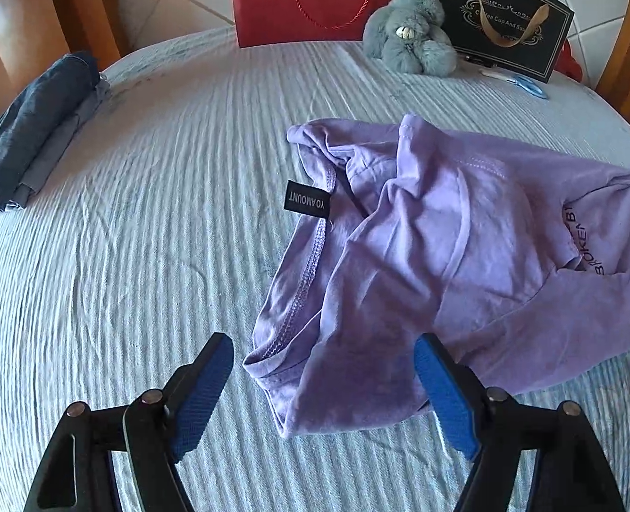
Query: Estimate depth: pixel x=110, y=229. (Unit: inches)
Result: 7.4 in
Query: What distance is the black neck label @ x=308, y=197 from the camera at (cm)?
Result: 16.1 cm
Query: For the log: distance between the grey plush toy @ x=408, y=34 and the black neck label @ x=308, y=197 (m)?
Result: 0.273 m
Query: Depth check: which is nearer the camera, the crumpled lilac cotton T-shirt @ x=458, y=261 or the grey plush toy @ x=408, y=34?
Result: The crumpled lilac cotton T-shirt
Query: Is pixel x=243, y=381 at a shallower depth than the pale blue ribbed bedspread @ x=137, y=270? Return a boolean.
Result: True
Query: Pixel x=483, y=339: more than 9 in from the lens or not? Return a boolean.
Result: False
